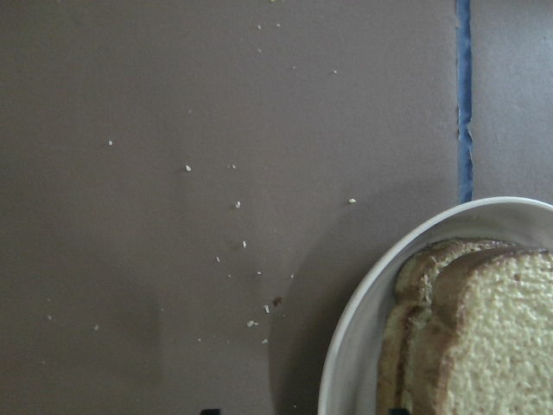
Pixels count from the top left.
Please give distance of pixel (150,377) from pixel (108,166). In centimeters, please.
Estimated: 9.6 centimetres.
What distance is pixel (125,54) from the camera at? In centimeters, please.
About 17.8 centimetres.
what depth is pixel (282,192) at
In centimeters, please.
Approximately 19.7 centimetres.
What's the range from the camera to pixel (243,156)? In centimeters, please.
The depth is 19.2 centimetres.
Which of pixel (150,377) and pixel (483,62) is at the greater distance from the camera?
Pixel (483,62) is more distant.
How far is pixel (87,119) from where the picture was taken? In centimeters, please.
About 17.3 centimetres.
